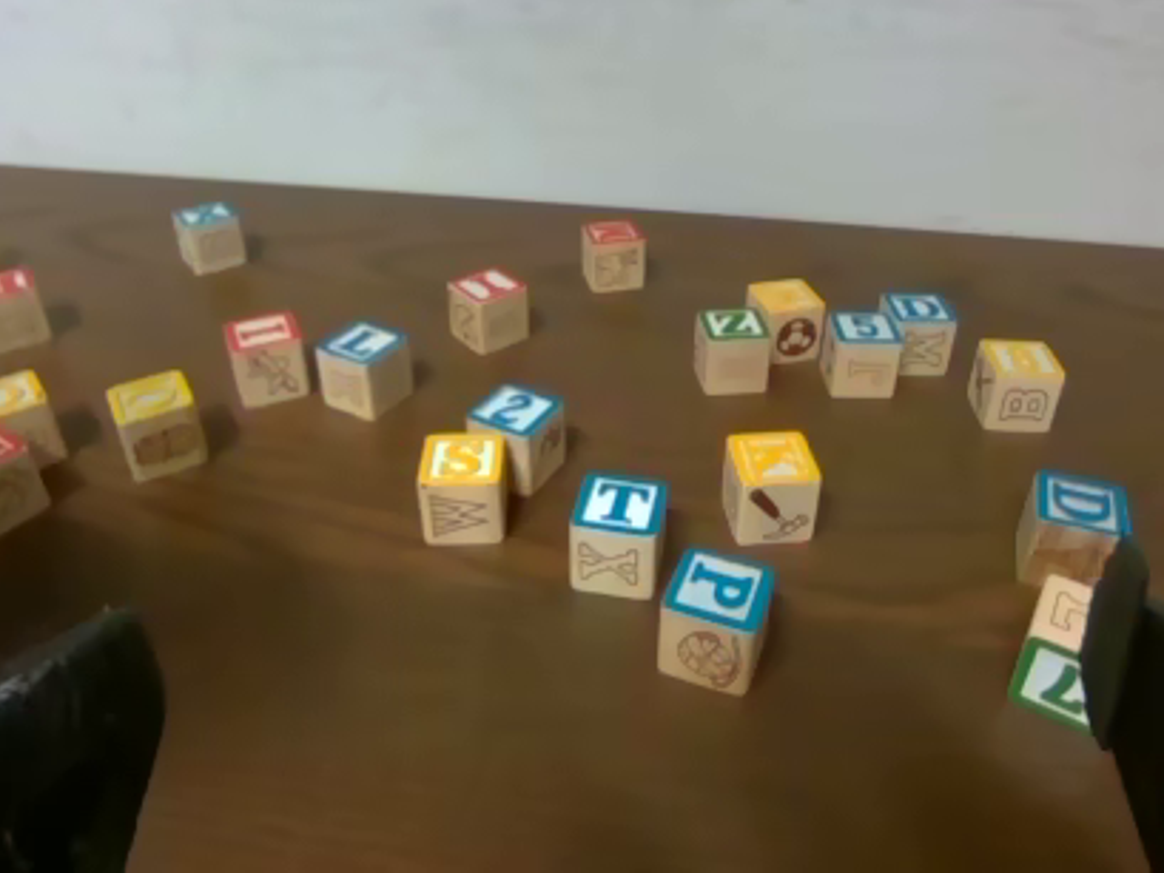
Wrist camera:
Query: For a two-finger grasp, how wide is the paler cube seen at (616, 521)? Use a full sentence.
Result: Side to side, the width of the paler cube seen at (616, 521) is about 3.1 cm.
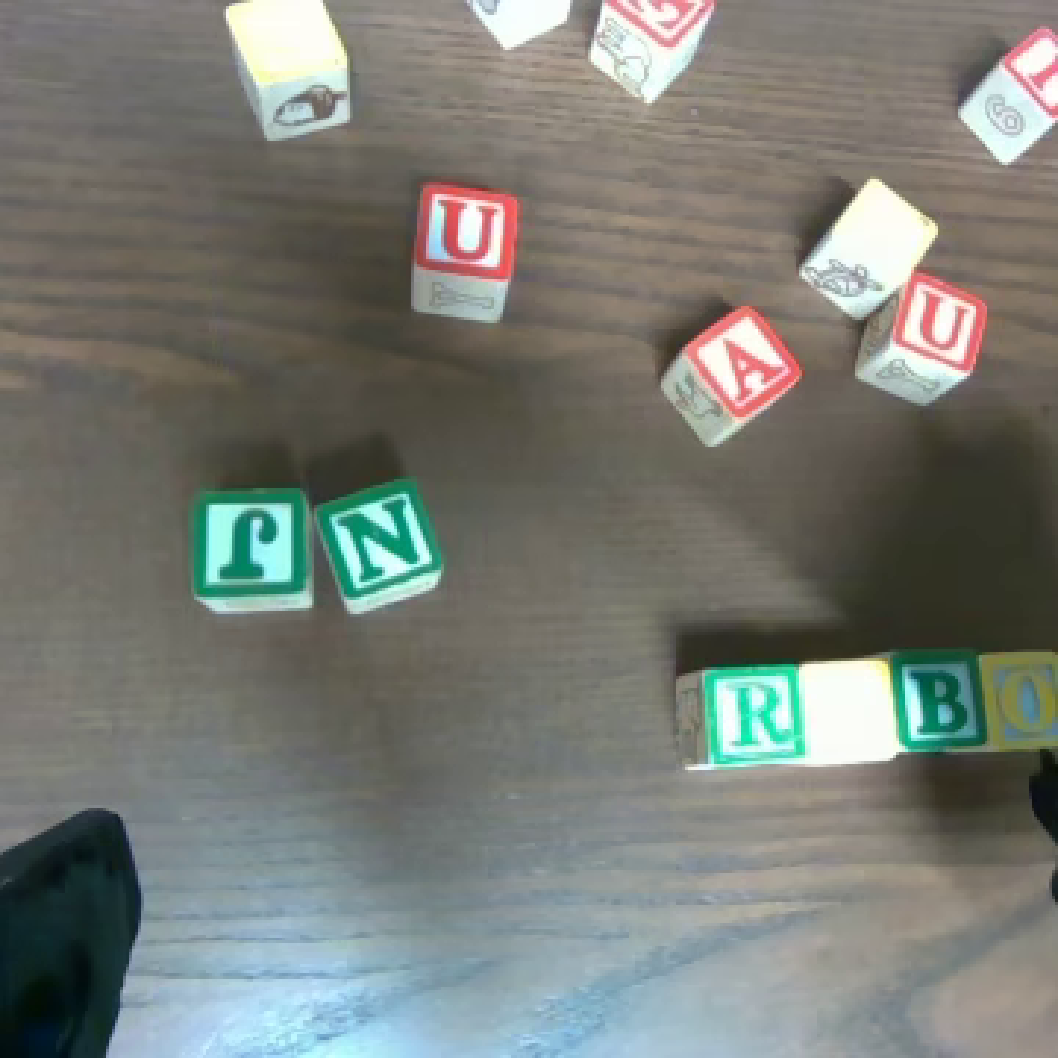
Query: For a two-finger grasp, how wide is the green cube seen at (251, 556)? Use a full sentence.
Result: Side to side, the width of the green cube seen at (251, 556) is about 3.1 cm.
